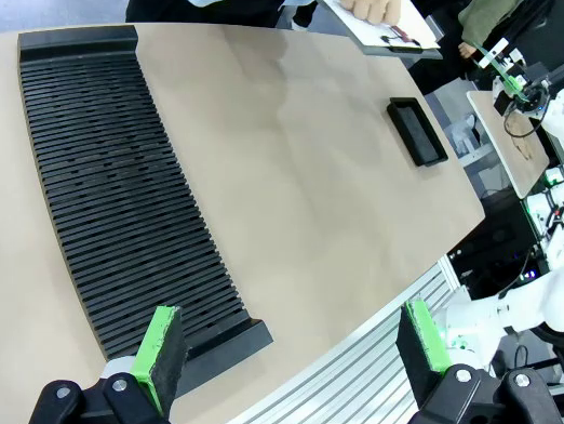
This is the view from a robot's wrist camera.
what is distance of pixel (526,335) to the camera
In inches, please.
about 100.5 inches
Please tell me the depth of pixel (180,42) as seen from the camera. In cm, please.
about 61.1 centimeters
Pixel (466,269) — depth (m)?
about 2.133 meters
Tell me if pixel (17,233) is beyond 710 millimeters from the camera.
nope
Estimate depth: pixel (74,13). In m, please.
about 1.477 meters
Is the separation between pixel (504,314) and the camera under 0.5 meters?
nope
